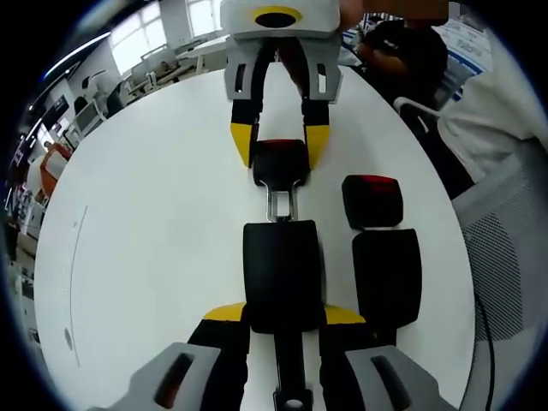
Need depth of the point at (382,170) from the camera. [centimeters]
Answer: Approximately 17.9 cm.
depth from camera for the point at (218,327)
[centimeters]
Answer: Approximately 7.3 cm.
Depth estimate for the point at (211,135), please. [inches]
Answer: Approximately 8.3 in.
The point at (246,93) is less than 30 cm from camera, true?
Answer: Yes.
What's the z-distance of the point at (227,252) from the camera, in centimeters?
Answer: Approximately 14.3 cm.
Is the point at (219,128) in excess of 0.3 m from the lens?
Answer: No.
